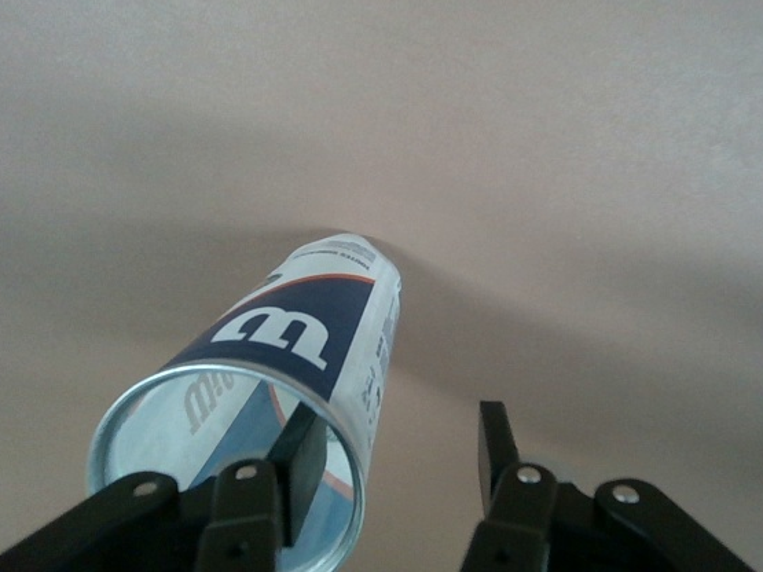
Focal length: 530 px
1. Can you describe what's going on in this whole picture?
A white and dark blue can with a large white letter-like logo and a shiny metal rim is tilted in front of a plain beige surface. Two black gripper fingers with silver screws reach in from the bottom, and the left one overlaps the can's round end. Soft shadows spread across the background.
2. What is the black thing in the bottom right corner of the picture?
A gripper finger
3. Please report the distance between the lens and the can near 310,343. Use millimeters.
I'd estimate 175 millimeters.
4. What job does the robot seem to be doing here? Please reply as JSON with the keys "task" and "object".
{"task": "reaching for or handling an object with the gripper", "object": "white and blue can"}
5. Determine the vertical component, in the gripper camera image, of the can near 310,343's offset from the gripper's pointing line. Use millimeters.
You need 30 millimeters up.
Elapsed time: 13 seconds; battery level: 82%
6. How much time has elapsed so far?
So far, 13 seconds have elapsed.
